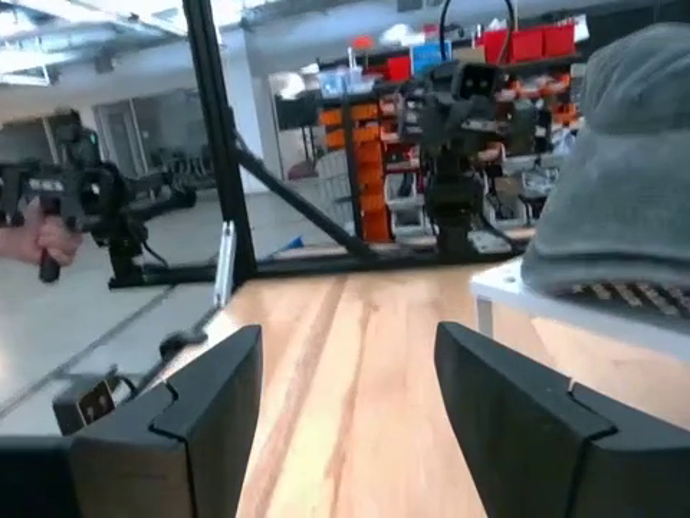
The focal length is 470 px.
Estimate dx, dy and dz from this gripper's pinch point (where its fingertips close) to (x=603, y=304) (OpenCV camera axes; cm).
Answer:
(13.6, 0.5, 15.0)

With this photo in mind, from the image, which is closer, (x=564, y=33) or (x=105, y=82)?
(x=564, y=33)

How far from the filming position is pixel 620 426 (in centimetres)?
6.4

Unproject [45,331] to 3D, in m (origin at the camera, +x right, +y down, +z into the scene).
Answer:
(-2.069, 0.501, 3.008)

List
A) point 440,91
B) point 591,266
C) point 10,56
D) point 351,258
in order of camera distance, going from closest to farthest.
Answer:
point 591,266 < point 440,91 < point 351,258 < point 10,56

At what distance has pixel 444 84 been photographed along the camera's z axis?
63.4 centimetres

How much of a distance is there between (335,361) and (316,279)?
28.8cm

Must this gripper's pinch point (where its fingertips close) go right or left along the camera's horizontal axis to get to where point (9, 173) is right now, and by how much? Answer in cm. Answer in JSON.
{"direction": "left", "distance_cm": 40.8}

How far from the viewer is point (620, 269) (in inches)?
8.78

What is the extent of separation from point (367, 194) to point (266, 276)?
2.16 metres

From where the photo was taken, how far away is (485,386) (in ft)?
0.28

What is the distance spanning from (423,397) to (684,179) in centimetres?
26.9

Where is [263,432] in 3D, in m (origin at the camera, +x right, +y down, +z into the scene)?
(-0.072, 0.151, 0.399)

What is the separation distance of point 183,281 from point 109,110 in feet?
16.82

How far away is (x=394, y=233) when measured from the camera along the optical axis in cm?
245.9

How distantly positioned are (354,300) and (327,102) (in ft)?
7.93

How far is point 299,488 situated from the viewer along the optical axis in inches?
13.11

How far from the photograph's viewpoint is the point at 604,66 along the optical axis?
0.30m

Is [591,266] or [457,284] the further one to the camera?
[457,284]

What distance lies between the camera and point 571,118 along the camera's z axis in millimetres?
2240

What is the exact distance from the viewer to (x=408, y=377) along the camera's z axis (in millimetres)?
464

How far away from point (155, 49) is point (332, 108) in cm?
326.0

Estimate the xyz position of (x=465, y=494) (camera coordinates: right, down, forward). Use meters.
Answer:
(0.080, 0.158, 0.318)

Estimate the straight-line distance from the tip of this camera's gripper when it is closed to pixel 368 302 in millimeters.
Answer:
555

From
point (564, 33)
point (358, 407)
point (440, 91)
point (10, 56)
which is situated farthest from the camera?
point (10, 56)

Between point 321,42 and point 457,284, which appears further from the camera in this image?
point 321,42

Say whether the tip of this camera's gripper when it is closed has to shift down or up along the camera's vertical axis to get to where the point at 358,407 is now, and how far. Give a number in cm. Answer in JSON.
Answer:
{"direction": "down", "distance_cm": 11.5}
